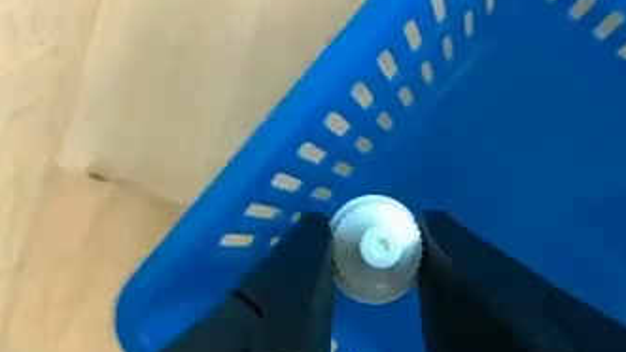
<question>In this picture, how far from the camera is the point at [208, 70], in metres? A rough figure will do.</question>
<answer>The depth is 0.16 metres.</answer>
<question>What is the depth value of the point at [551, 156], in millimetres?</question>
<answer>142 millimetres.</answer>
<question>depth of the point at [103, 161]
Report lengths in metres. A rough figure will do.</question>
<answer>I'd say 0.16 metres.</answer>
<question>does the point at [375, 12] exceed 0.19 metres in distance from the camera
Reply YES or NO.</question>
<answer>NO.</answer>
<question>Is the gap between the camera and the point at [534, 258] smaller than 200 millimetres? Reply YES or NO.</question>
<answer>YES.</answer>
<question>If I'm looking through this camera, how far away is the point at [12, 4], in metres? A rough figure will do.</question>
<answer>0.17 metres or so.</answer>
